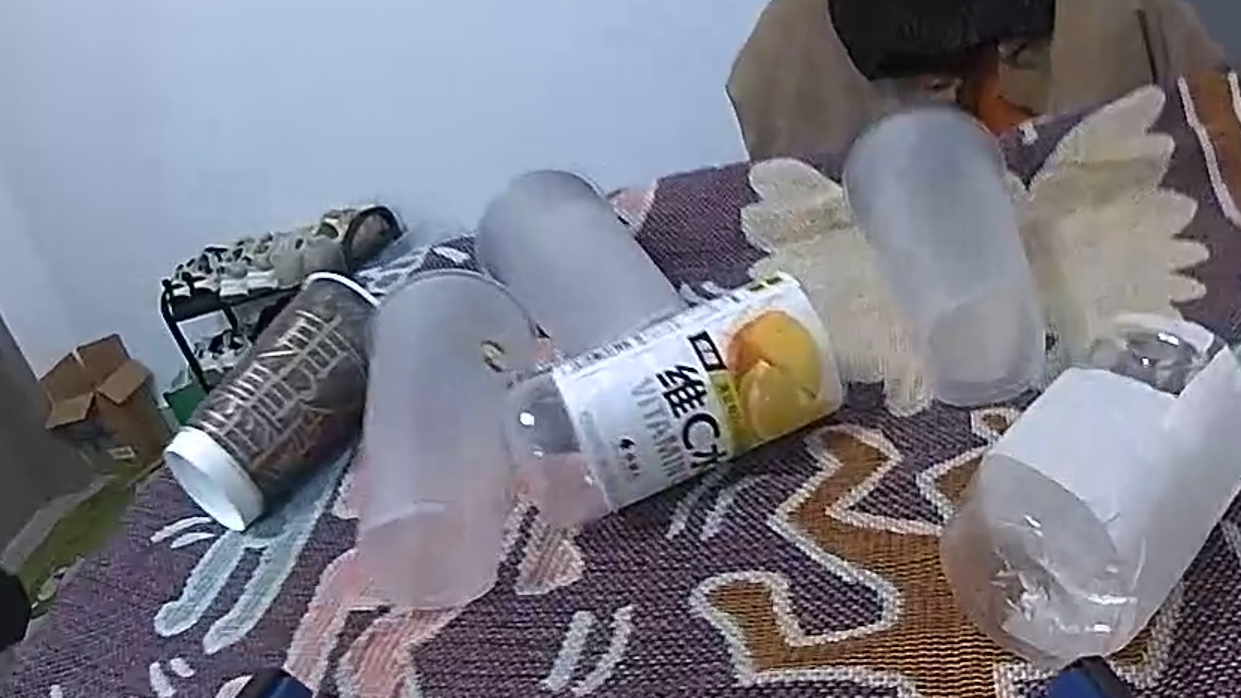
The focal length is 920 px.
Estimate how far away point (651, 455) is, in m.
0.349
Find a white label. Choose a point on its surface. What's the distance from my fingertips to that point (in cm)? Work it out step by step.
Where the fingertips would meet: pixel (682, 655), depth ≈ 12.9 cm
White label: pixel (730, 374), depth ≈ 35.0 cm
Ahead = object depth - fingertip depth = 35.0 - 12.9 = 22.1 cm
Right of the fingertips ≈ 2.0 cm
Down from the fingertips ≈ -4.7 cm
Distance = sqrt(ahead^2 + right^2 + down^2) = sqrt(22.1^2 + 2.0^2 + (-4.7)^2) = 22.7 cm
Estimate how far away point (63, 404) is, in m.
2.403
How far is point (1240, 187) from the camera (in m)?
0.437
